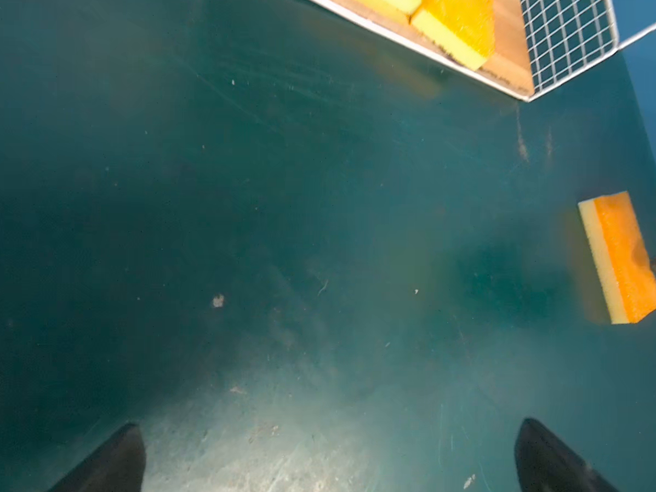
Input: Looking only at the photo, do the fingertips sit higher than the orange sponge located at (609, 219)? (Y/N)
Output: N
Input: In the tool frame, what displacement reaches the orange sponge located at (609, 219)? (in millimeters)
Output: right 268 mm / down 82 mm / forward 249 mm
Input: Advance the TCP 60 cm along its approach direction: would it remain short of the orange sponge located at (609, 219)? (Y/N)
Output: N
